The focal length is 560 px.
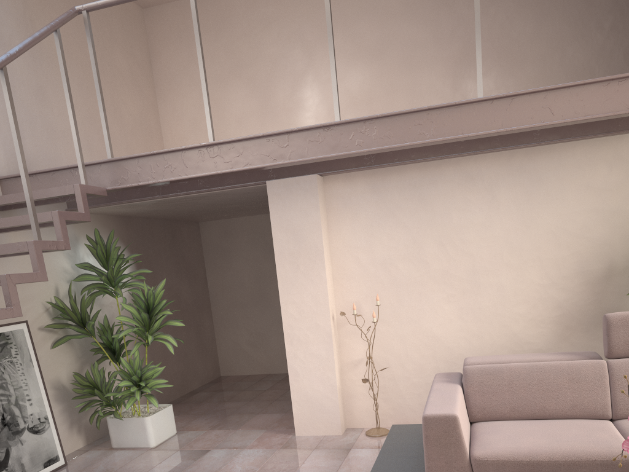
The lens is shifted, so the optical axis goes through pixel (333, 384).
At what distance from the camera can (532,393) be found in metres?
3.22

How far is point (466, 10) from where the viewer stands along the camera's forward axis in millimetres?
5351

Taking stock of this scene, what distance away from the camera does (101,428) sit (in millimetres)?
5178

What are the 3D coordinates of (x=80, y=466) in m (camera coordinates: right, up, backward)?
(-2.01, -0.65, -4.41)

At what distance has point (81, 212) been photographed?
369 cm

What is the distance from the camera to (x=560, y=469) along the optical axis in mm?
2718

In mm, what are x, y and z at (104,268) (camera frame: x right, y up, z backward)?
(-1979, 1001, -4806)

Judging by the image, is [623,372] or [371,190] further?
[371,190]

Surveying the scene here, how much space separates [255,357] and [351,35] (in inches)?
151

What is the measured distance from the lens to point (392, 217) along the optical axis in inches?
166

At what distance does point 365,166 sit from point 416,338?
135 centimetres

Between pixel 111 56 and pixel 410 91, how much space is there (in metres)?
3.00

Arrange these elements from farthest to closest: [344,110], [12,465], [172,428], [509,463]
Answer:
1. [344,110]
2. [172,428]
3. [12,465]
4. [509,463]

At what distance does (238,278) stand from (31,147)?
3.01 metres

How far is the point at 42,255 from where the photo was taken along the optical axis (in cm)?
334

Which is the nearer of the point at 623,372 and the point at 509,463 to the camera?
the point at 509,463

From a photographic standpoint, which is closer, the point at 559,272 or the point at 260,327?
the point at 559,272

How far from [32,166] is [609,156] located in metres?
4.37

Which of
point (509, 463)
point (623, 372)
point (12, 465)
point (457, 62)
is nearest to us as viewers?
point (509, 463)

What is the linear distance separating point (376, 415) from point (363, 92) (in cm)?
350

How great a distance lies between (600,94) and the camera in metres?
3.11

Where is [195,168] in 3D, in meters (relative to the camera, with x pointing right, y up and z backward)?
(-0.94, 1.47, -3.78)

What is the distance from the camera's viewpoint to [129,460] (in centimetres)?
445
